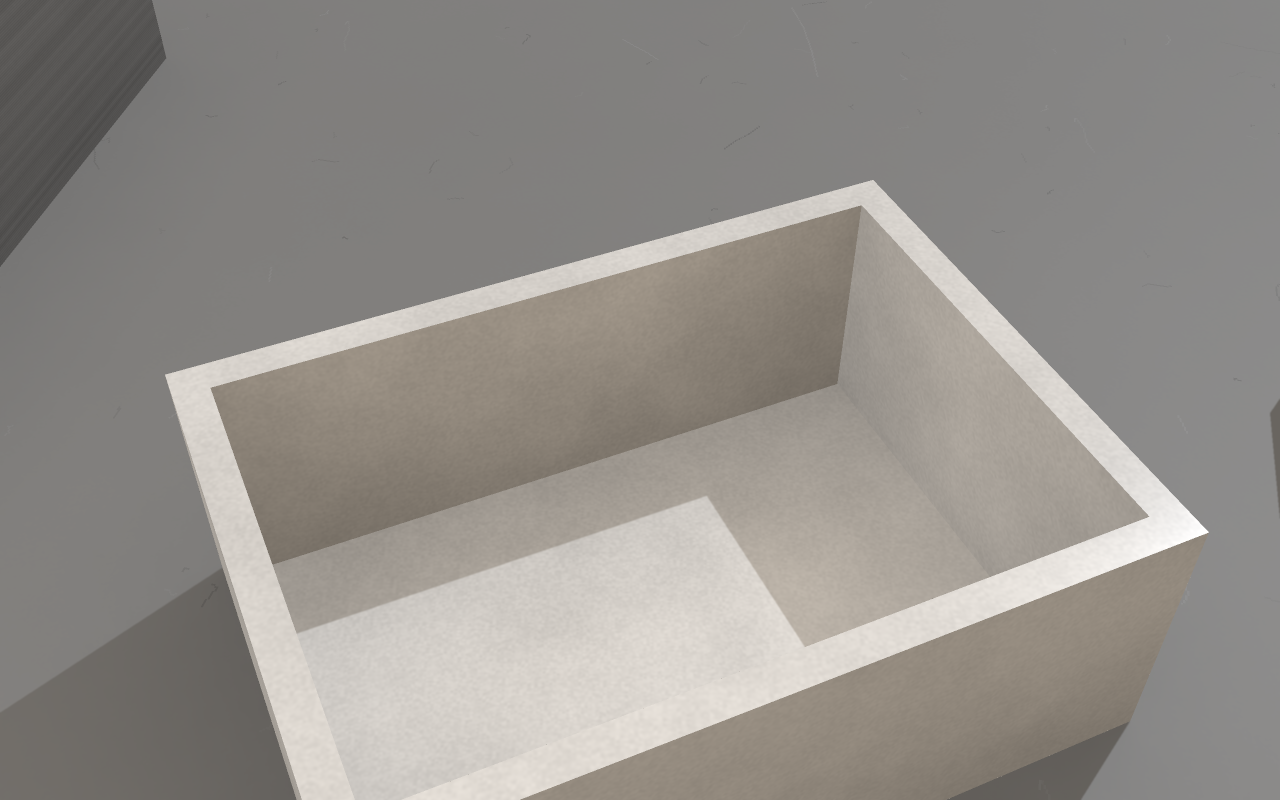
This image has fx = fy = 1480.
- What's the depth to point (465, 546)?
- 253 millimeters.
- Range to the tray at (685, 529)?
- 256 millimeters.
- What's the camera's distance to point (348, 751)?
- 224 millimeters.
